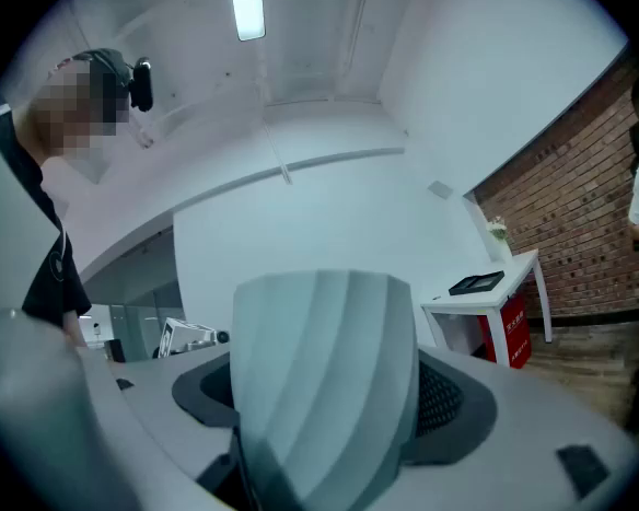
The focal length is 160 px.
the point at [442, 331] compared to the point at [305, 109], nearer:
point at [442, 331]
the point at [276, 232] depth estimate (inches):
45
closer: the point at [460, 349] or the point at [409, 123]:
point at [460, 349]
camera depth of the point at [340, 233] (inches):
45
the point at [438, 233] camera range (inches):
47
